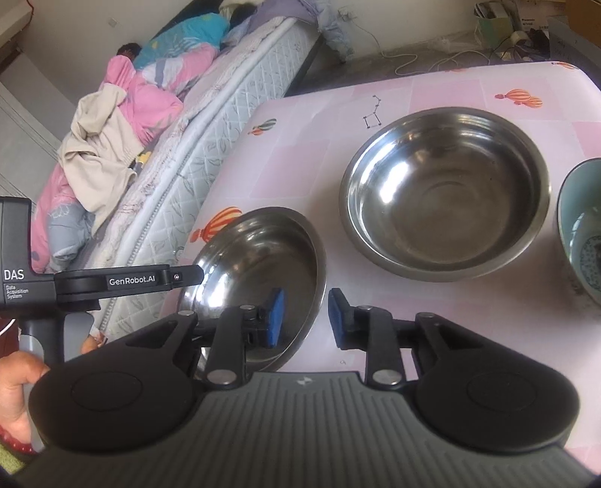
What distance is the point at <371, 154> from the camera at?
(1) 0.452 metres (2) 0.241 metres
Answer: 2
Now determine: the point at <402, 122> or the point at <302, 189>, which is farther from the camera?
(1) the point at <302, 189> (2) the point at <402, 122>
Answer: 1
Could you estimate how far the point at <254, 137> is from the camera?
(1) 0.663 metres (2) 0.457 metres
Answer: 2
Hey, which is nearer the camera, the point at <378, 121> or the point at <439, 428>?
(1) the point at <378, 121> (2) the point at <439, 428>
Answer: 2
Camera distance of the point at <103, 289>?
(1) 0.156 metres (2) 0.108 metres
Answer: 1
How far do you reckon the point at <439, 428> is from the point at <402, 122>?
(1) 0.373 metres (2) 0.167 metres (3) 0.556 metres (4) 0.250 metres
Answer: 4
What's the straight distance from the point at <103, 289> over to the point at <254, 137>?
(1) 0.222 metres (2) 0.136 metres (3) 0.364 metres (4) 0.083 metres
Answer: 3
